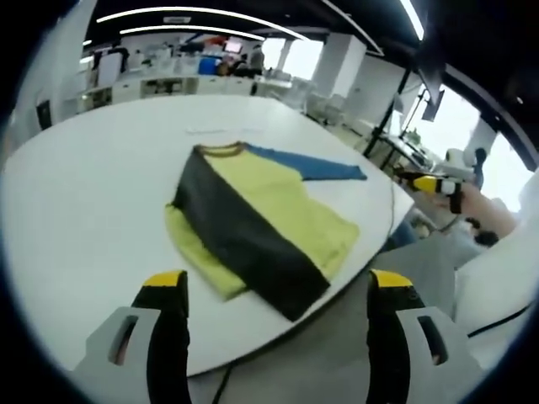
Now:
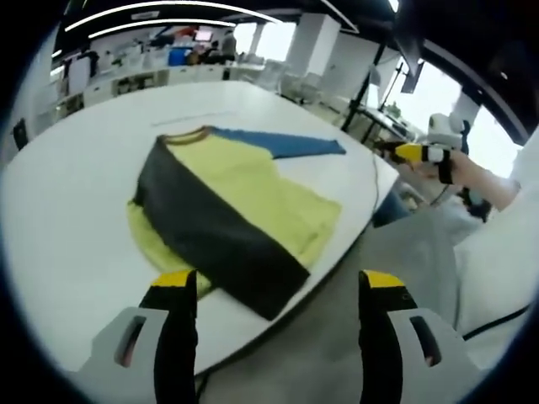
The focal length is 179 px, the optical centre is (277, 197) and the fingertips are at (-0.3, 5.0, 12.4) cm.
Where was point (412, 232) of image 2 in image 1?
[419, 256]
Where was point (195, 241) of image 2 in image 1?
[232, 247]
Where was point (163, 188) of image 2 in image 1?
[203, 196]
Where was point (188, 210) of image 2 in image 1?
[226, 219]
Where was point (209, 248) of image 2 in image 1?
[245, 255]
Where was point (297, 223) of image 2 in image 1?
[321, 240]
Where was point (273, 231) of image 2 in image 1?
[302, 245]
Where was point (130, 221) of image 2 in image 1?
[167, 222]
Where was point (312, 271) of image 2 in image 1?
[332, 282]
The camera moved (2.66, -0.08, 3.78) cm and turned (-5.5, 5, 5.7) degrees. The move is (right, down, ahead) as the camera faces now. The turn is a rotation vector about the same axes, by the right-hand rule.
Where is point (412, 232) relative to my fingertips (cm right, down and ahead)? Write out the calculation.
In image 1: (419, 256)
Lens distortion: too large to triangulate
Depth ~ 22.5 cm
Right of the camera ~ 21.9 cm
Down from the camera ~ 5.8 cm
Offset = (right, down, depth) - fingertips = (21.9, 5.8, 22.5) - (-0.3, 5.0, 12.4) = (22.2, 0.8, 10.1) cm
Between the fingers? no
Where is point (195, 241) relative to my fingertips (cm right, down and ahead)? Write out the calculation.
In image 1: (232, 247)
Lens distortion: too large to triangulate
Depth ~ 20.8 cm
Right of the camera ~ -10.4 cm
Down from the camera ~ 5.8 cm
Offset = (right, down, depth) - fingertips = (-10.4, 5.8, 20.8) - (-0.3, 5.0, 12.4) = (-10.1, 0.8, 8.4) cm
Between the fingers? no
